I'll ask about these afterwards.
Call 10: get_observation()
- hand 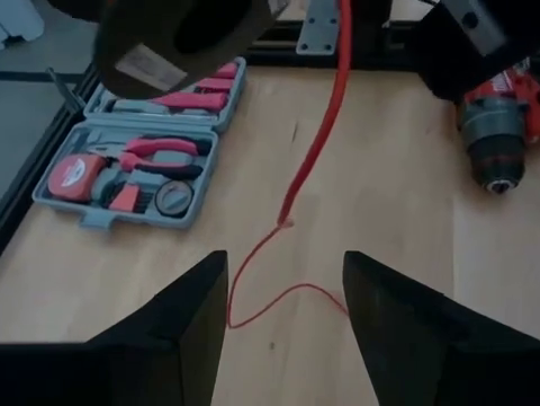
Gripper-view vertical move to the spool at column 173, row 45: up
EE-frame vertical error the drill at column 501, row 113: up: 0.8 inches
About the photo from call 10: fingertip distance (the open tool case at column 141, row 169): 13.5 inches
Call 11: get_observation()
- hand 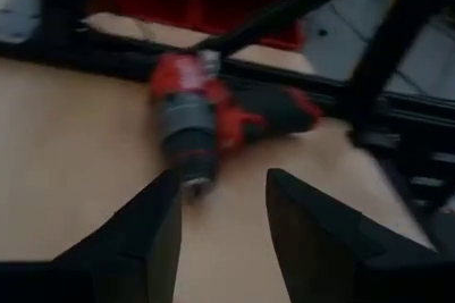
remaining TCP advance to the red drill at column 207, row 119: 7.4 inches
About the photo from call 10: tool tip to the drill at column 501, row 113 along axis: 9.9 inches
